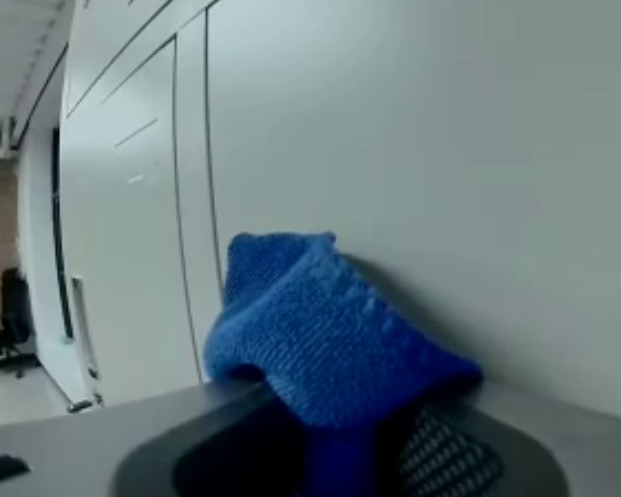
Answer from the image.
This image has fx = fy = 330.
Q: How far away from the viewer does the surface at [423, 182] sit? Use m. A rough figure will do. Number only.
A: 0.09
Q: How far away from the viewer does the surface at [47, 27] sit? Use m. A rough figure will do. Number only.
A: 1.94
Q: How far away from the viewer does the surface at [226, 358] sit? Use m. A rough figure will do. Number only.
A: 0.10
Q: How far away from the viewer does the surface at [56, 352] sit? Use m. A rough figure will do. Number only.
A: 3.28
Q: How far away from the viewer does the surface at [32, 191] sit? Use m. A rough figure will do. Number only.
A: 3.13
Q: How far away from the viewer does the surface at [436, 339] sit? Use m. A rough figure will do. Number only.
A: 0.10
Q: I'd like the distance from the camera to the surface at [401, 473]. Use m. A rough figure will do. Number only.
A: 0.08
